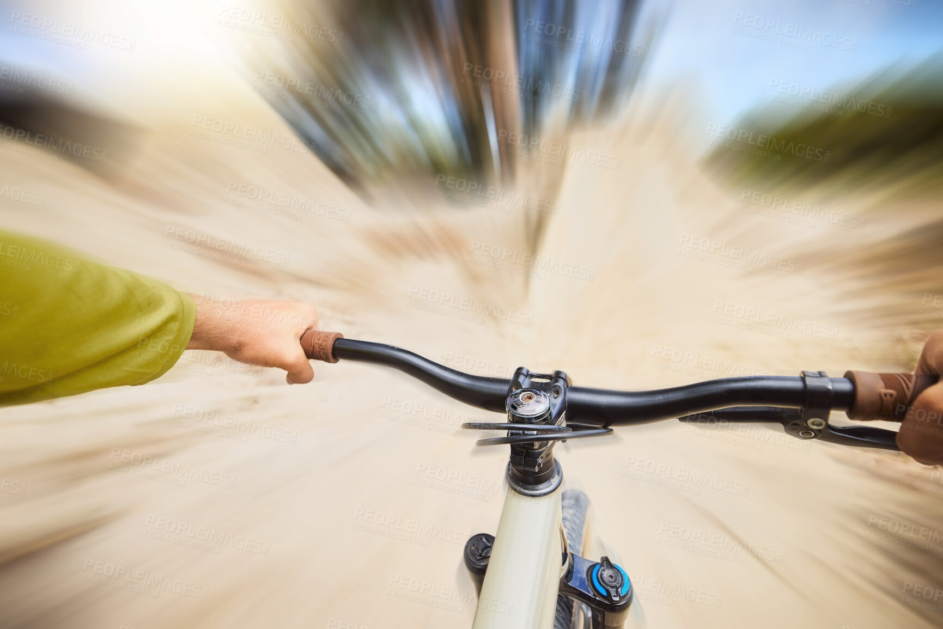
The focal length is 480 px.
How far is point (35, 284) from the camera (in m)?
0.510
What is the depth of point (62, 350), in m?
0.533
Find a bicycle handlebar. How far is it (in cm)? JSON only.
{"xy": [584, 398], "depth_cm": 43.4}
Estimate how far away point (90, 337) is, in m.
0.544
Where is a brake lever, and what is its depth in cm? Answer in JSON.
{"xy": [801, 425], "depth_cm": 41.0}
